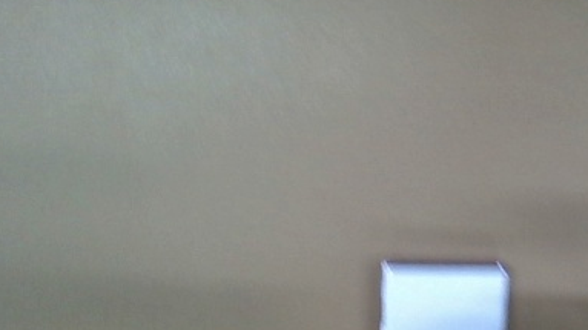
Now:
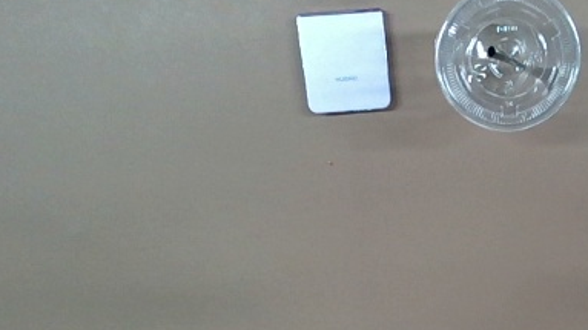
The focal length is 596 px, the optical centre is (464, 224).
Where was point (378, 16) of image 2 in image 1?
[499, 276]
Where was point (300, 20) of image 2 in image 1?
[388, 268]
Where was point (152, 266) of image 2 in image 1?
out of view
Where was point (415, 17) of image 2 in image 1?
[546, 275]
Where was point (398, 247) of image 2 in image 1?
out of view
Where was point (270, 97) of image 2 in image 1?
out of view
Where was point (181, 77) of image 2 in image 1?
[202, 321]
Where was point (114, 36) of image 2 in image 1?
[112, 255]
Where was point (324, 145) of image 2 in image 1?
out of view
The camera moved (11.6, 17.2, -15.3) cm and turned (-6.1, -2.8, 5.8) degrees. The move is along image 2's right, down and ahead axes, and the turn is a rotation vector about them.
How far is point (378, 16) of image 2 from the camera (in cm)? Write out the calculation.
Same point in image 1: (499, 276)
Lens distortion: small
Corrected for the turn = (499, 276) rotated by (6.1, 2.8, -5.8) degrees = (530, 207)
Shift in y = 207 − 16 = 191 px
Pixels from centre = 207 − 224 = -17 px
Depth = (focal length × move down − pixels from centre × move ahead) / shift = (596 × 17.2 − (-17) × (-15.3)) / 191 = (10251.2 − 260.1) / 191 = 9991.1 / 191 = 52.3 cm
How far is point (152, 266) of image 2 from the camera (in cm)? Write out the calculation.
Same point in image 1: out of view, so can't triangulate
Depth by eye ≈ 59.1 cm
